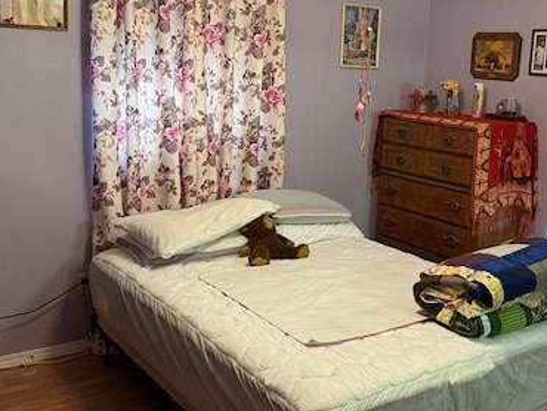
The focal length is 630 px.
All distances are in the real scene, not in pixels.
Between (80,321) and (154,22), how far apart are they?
1.61 m

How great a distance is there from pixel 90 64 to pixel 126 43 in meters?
0.20

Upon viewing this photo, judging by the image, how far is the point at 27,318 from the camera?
3377 millimetres

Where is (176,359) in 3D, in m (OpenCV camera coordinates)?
(-0.36, 0.59, 2.51)

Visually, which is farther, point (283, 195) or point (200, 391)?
point (283, 195)

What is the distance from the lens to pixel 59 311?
3.45 m

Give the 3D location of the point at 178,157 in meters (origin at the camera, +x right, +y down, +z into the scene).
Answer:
(-0.50, -0.26, 3.48)

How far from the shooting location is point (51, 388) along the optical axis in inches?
125

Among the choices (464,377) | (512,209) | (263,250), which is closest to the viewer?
(464,377)

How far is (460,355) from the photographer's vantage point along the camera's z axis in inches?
83.0

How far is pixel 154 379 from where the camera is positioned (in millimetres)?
2831

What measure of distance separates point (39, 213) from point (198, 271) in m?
0.92

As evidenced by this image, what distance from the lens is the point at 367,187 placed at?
4.33m

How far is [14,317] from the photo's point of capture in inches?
132

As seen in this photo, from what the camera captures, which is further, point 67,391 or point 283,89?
point 283,89

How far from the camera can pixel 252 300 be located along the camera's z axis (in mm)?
2587

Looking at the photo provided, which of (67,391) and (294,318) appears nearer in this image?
(294,318)

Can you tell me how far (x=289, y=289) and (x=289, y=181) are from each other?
4.51 ft

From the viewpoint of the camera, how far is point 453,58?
412 centimetres

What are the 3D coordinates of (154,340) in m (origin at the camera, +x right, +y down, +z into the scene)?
(-0.47, 0.54, 2.67)

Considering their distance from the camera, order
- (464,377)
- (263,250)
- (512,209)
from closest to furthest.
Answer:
(464,377), (263,250), (512,209)

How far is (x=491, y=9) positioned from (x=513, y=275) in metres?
2.23

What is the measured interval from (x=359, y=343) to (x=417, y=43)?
278 centimetres
